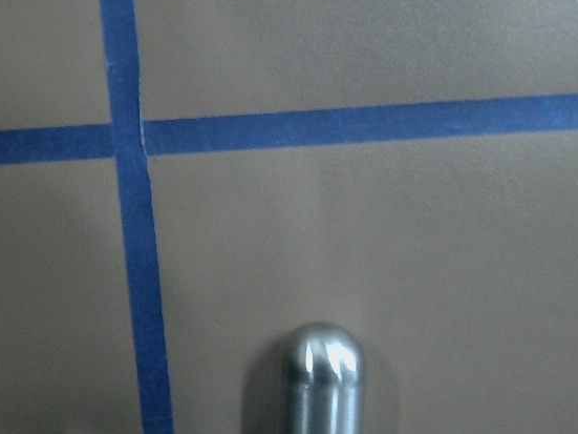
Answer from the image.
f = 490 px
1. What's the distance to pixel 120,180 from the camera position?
Around 14.1cm.
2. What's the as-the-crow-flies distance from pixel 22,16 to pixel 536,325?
Around 17.2cm.
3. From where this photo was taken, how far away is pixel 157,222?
Around 14.2cm.
